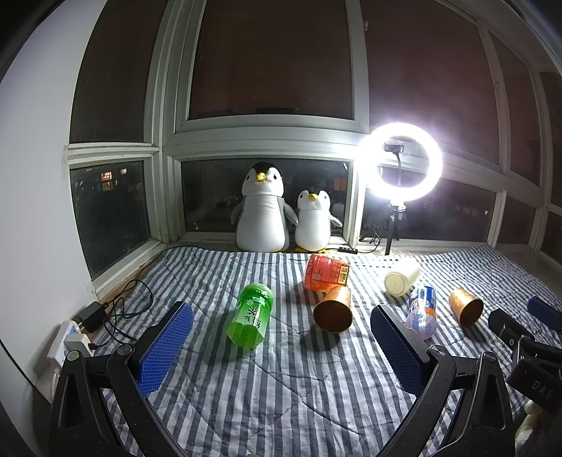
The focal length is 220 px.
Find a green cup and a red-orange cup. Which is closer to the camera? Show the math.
Green cup: at (251, 314), depth ≈ 35.2 cm
Red-orange cup: at (324, 272), depth ≈ 48.6 cm
Comparison: 35.2 < 48.6
Answer: green cup
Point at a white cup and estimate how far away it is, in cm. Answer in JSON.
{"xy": [402, 276], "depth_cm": 47.1}
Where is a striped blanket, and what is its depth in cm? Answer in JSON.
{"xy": [281, 386], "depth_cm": 27.3}
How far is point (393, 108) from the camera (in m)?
0.640
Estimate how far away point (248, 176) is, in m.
0.699
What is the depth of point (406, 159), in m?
0.670
